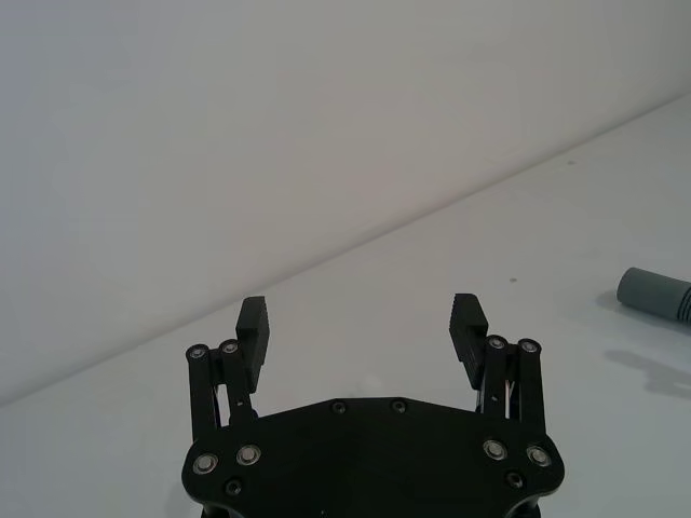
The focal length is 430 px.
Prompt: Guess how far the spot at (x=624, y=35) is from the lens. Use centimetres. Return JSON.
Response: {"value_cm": 56.2}

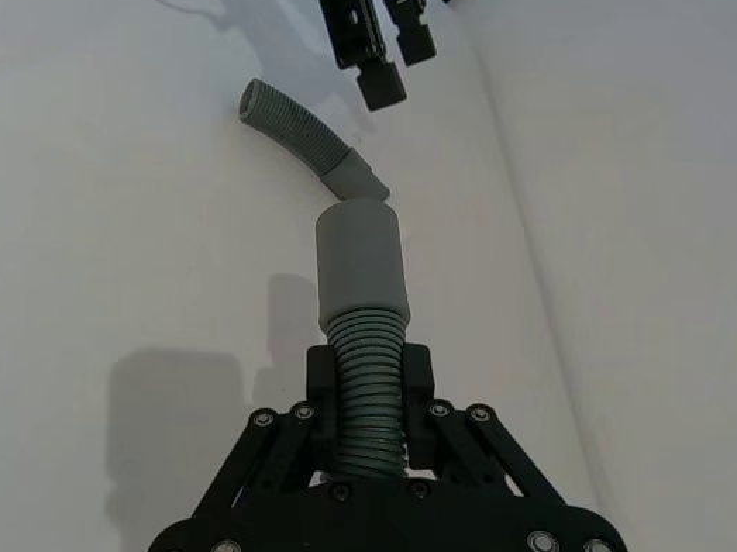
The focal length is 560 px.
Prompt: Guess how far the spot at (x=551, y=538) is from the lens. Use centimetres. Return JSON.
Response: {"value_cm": 10.5}

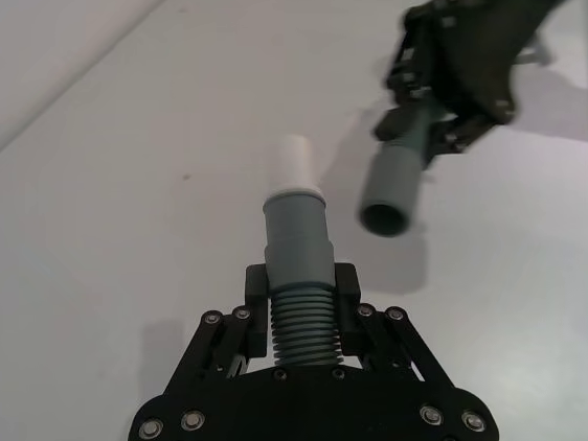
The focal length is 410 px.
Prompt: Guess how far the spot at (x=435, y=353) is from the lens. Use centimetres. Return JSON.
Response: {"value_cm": 24.7}

